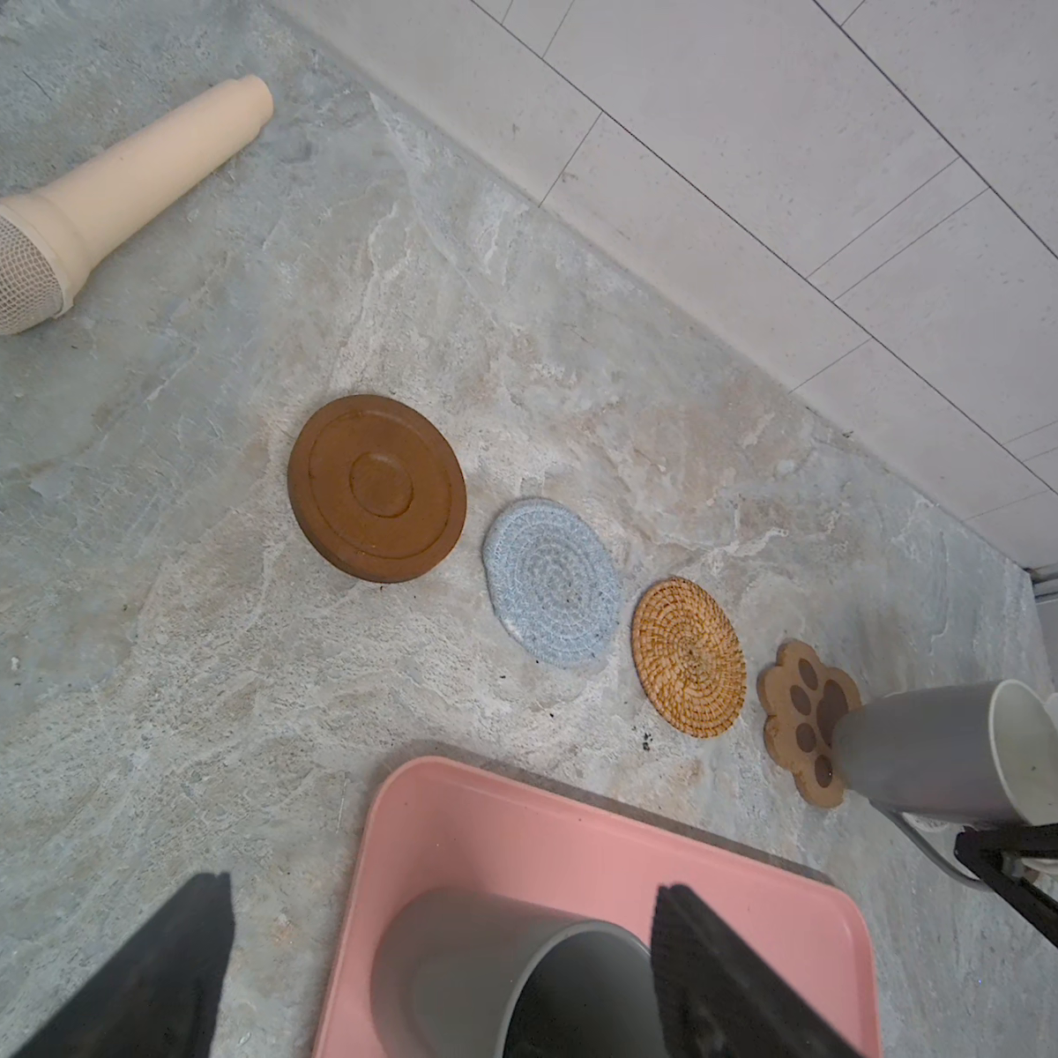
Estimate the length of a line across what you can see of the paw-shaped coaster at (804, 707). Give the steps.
Physical span ≈ 10.3 cm
Edges: (793, 783), (816, 653)
Apparent span = √((816 − 793)² + (783 − 653)²) = 132 px
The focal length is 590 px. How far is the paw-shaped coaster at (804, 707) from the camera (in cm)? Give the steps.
Distance = focal length × physical span ÷ apparent span = 590 × 10.3 ÷ 132 = 46.0 cm
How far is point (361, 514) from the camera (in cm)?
33.5
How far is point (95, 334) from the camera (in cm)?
30.7
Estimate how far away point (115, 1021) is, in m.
0.062
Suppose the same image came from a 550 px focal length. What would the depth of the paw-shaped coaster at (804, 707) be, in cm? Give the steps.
Distance = focal length × physical span ÷ apparent span = 550 × 10.3 ÷ 132 = 42.9 cm
